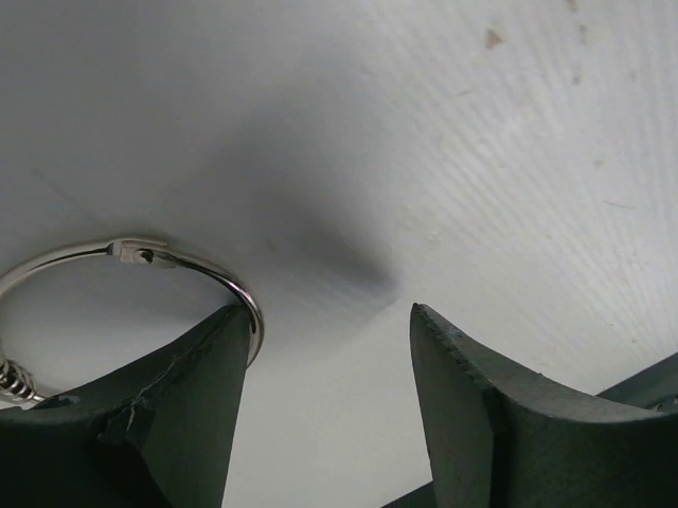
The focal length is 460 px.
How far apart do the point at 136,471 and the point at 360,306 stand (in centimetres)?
10.6

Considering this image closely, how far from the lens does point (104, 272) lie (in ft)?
0.419

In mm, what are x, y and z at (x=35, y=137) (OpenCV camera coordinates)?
(-67, -26, 99)

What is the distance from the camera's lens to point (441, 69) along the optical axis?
0.111m

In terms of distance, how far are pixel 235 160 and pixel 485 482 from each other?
0.289 feet

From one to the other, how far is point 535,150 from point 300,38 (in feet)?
0.252

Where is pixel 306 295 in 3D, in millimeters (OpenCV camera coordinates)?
(-11, 14, 154)

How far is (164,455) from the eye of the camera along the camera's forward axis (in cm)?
7.7

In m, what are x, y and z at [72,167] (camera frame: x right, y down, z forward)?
(-0.062, -0.020, 0.106)

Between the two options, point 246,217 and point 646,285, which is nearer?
point 246,217

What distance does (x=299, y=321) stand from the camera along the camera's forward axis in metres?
0.161

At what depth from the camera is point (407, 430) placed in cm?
24.1

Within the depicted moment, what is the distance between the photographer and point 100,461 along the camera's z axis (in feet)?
0.185

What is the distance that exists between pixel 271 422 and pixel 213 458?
0.099 metres

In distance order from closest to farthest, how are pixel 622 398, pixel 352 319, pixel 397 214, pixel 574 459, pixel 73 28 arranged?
pixel 574 459 < pixel 73 28 < pixel 397 214 < pixel 352 319 < pixel 622 398

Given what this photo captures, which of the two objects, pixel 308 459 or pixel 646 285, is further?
pixel 308 459

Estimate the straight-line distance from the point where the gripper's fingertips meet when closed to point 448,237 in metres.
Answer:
0.047

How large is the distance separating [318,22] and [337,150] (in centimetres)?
3.2

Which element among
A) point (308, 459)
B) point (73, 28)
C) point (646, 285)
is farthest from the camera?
point (308, 459)

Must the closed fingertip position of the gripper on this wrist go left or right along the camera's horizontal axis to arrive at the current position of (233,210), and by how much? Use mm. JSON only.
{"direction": "left", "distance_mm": 25}

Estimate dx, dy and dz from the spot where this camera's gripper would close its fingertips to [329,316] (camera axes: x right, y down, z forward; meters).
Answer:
(0.000, 0.003, 0.015)

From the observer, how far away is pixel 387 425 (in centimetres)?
23.2

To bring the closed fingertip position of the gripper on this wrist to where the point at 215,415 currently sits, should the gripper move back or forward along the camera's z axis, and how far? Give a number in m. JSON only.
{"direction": "back", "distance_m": 0.040}

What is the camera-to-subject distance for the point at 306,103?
109 millimetres

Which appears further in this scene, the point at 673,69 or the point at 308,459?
the point at 308,459

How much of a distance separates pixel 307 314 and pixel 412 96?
0.081m

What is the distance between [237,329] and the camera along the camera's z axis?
0.133 m
